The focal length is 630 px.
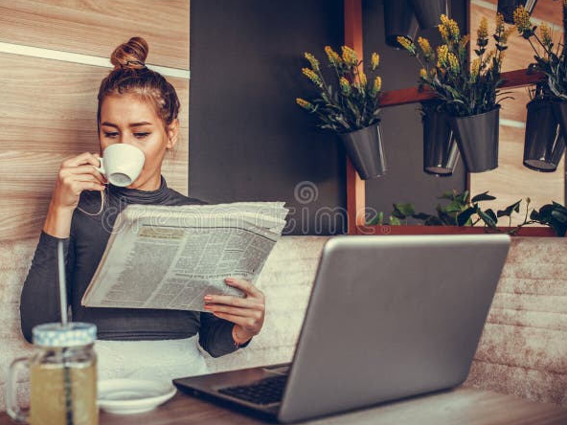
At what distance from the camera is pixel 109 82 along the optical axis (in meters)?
1.59

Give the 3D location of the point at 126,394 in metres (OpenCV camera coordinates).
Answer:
(-0.23, 0.27, 0.92)

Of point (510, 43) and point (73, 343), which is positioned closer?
point (73, 343)

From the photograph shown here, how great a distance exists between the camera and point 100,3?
1.80 meters

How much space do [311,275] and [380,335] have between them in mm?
1055

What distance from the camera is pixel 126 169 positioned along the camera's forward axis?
136 centimetres

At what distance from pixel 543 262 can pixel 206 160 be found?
1066 millimetres

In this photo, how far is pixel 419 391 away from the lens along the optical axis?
3.34ft

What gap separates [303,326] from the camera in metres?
0.81

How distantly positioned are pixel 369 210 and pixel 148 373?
1.37 m

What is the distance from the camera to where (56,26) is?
1.71 metres

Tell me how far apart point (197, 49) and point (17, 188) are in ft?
2.56

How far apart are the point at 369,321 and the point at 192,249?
0.40m

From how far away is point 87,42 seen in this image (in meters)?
1.77

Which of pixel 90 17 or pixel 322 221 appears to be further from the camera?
pixel 322 221

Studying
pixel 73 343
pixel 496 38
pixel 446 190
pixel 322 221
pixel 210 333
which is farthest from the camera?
pixel 446 190

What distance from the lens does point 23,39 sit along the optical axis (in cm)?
164

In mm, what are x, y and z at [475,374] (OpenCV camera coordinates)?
(527, 447, 1764)

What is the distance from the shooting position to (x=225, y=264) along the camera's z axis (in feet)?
3.96

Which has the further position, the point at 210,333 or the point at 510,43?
the point at 510,43

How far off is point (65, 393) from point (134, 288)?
1.45 ft

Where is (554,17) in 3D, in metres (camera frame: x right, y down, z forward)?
(1.45, -1.05, 3.44)

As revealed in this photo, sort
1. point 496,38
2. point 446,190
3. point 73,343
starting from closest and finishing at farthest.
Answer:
point 73,343, point 496,38, point 446,190
